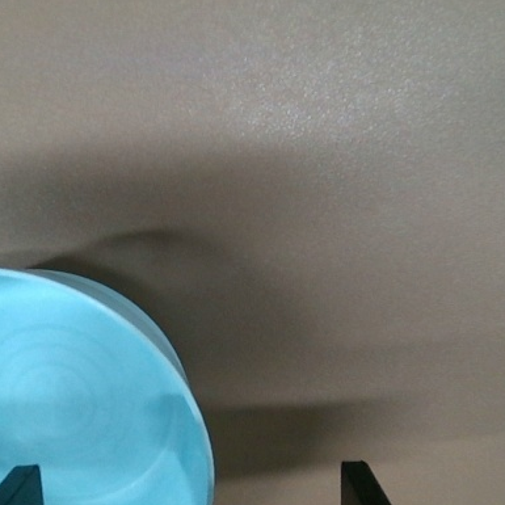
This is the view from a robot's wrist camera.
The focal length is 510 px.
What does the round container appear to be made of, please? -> It appears to be made of plastic.
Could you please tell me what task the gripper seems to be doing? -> The gripper seems to be reaching toward or moving over a light blue round container, perhaps to pick it up.
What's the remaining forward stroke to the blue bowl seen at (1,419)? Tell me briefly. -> 2.6 centimeters.
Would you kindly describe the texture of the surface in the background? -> Finely grained, with a slight sheen
